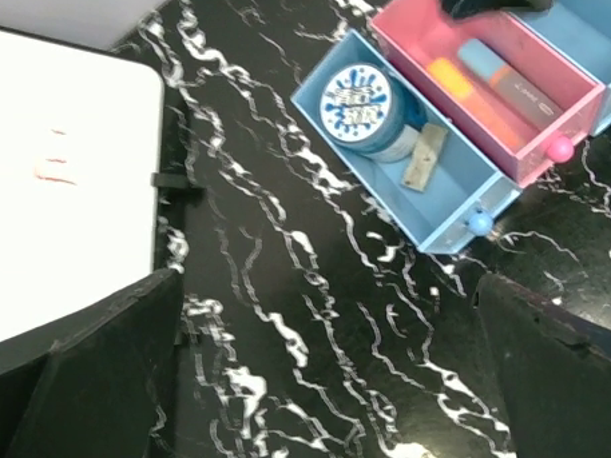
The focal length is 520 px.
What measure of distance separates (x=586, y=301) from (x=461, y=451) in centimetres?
14.2

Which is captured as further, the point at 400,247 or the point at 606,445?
the point at 400,247

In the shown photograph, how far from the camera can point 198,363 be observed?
0.465m

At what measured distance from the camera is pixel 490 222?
1.207 ft

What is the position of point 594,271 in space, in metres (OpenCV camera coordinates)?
(0.213, 0.032, 0.371)

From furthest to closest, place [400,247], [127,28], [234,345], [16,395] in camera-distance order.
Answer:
[127,28] > [234,345] > [400,247] > [16,395]

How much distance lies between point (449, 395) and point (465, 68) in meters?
0.270

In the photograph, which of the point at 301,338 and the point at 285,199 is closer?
the point at 301,338

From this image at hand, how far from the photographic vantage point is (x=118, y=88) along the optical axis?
1.662 ft

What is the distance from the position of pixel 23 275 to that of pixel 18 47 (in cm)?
20.7

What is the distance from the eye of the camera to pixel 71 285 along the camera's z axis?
44.6cm

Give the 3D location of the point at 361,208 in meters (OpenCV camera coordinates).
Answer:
(0.049, -0.017, 0.448)

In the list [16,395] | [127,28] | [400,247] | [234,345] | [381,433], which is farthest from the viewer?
[127,28]

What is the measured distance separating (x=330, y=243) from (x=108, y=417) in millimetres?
350

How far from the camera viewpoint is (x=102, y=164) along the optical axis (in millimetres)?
482

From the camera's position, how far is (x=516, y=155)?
33.4 centimetres

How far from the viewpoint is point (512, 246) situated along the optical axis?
1.301 ft

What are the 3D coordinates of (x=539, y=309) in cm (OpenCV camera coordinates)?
(5.0, 1.7, 10.9)

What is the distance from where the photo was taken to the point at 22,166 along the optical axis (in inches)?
17.76

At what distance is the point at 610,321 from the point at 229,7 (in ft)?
1.548

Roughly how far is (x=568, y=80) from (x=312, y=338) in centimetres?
27.7

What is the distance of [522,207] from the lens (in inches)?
15.78

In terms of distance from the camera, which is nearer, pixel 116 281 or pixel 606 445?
pixel 606 445
